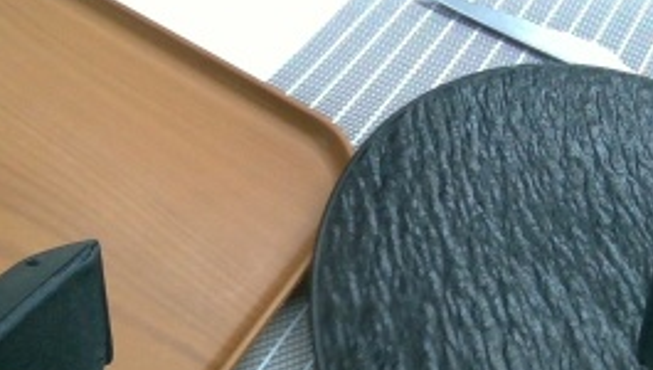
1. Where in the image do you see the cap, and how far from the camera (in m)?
I don't see the cap anywhere in the frame.
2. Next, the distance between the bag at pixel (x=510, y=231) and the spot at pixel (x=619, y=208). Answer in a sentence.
I don't see any bag in this image.
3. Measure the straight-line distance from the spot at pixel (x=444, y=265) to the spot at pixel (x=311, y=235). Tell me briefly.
0.051 m
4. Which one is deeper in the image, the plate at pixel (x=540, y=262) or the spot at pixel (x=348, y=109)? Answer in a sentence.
The more distant is the spot at pixel (x=348, y=109).
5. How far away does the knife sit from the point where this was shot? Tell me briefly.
About 0.270 m.
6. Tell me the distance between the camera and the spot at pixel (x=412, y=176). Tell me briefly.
Looks like 0.200 m.
